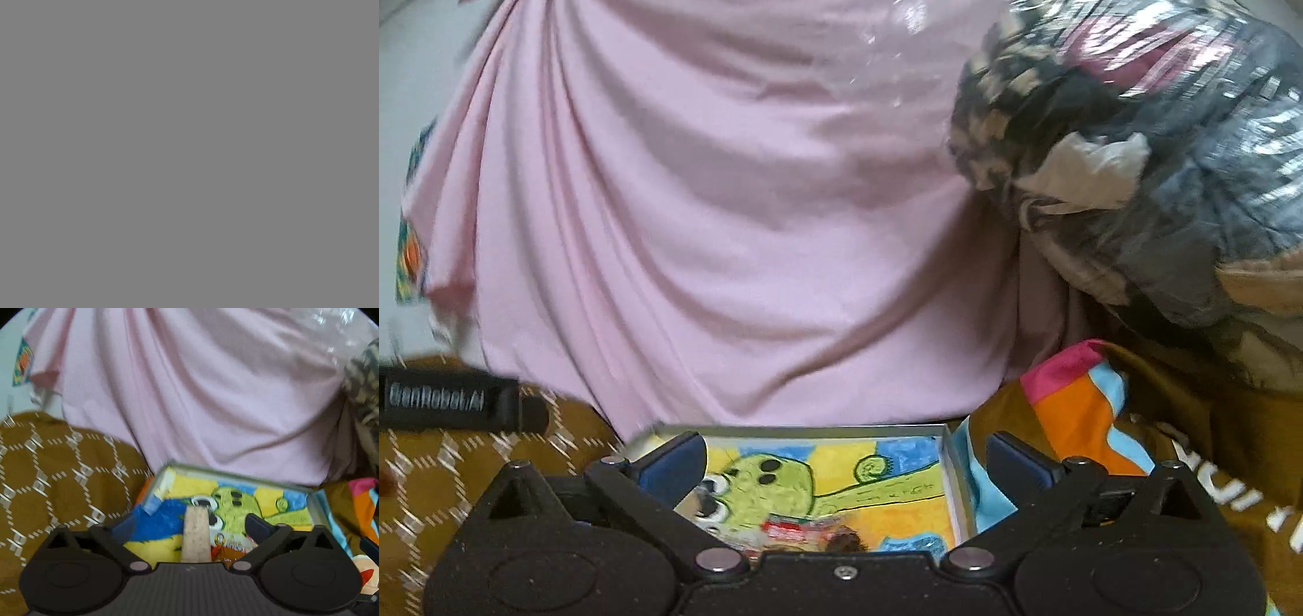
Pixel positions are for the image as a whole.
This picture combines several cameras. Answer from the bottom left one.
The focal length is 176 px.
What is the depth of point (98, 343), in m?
0.261
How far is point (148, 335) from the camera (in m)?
0.285
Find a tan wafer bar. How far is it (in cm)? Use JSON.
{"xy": [196, 533], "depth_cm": 22.1}
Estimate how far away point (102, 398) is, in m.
0.315
